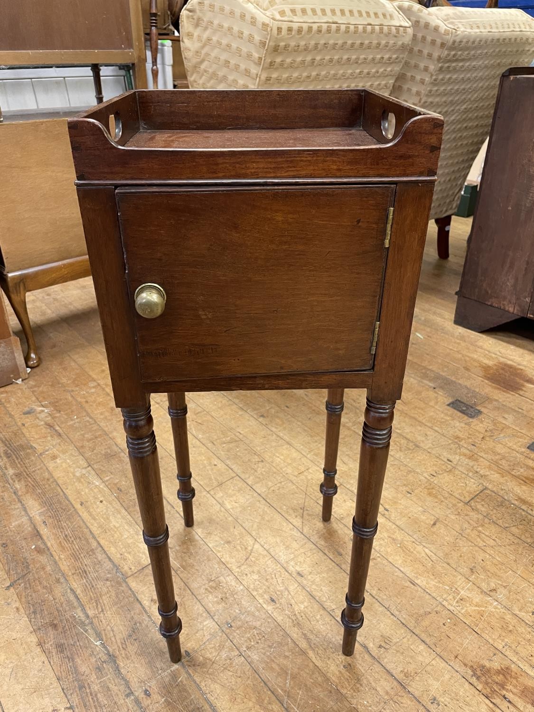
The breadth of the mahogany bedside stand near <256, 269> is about 35.1 cm.
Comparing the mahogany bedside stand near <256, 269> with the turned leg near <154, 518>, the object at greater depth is the turned leg.
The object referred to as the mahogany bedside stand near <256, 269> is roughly 62.1 cm long.
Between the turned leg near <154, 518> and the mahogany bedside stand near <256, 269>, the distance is 36.4 cm.
